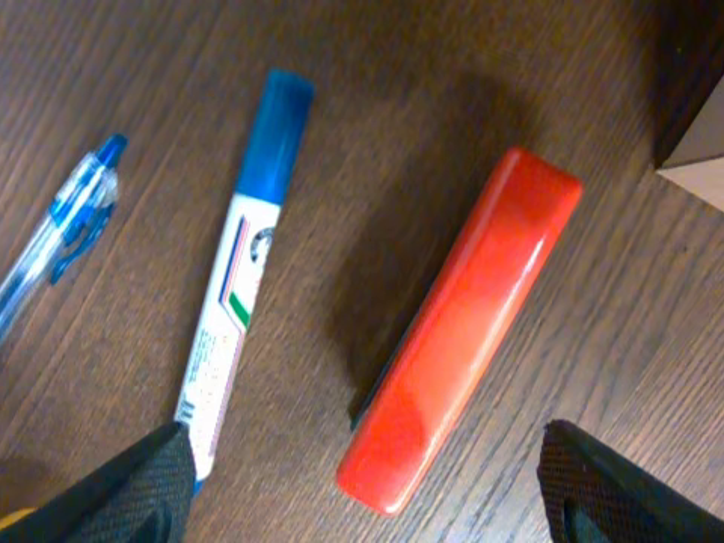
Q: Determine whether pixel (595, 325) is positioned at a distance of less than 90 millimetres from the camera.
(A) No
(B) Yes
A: A
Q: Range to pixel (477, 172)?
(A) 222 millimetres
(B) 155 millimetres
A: B
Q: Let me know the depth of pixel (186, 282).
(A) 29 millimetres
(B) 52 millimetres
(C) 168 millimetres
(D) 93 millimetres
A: C
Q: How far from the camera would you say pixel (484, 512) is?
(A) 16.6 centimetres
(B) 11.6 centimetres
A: A
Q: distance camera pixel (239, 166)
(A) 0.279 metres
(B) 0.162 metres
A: B
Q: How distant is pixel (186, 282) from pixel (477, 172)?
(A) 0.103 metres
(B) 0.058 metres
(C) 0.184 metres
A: A
